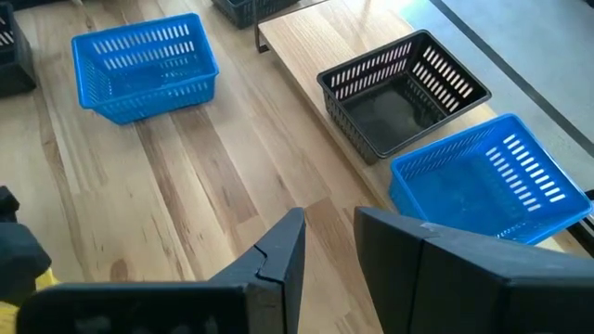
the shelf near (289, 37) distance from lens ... 40.3 centimetres.
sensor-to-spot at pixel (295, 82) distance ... 37.9 centimetres.
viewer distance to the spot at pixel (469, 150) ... 34.4 centimetres.
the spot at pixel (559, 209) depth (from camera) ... 29.5 centimetres.
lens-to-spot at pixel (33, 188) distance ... 33.2 centimetres.
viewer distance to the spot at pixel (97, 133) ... 36.7 centimetres.
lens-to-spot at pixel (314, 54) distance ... 39.4 centimetres.
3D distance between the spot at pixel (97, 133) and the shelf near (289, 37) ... 27.1 centimetres.
